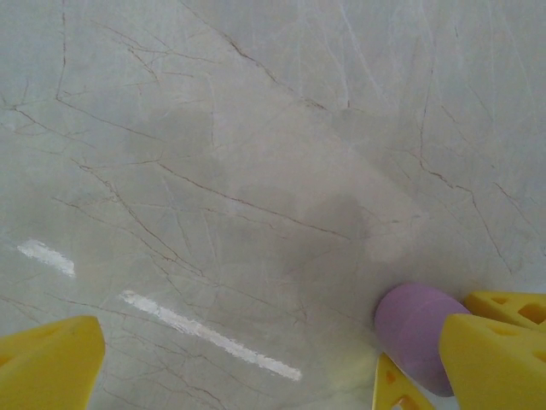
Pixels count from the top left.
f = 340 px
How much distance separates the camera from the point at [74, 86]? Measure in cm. 11.5
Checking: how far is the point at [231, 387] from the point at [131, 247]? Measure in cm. 8.0
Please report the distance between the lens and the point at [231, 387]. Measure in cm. 15.3
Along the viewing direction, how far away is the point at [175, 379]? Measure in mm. 145
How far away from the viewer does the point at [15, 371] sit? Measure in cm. 6.3
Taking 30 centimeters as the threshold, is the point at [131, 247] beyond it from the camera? no
